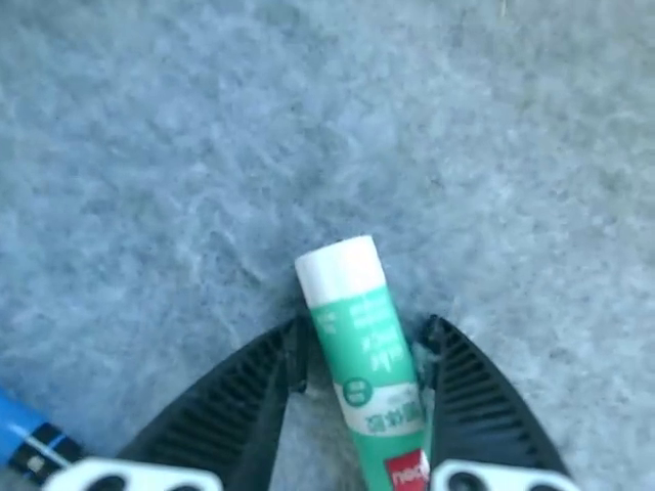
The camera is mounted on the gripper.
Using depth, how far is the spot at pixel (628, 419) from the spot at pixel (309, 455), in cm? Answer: 8.7 cm
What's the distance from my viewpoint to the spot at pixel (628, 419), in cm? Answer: 12.6 cm
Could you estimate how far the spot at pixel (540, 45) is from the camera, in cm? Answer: 13.6 cm
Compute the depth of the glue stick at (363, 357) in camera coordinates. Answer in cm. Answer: 10.9 cm
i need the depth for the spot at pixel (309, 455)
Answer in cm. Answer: 11.7 cm
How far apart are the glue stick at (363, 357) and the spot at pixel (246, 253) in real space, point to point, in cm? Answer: 4.1 cm
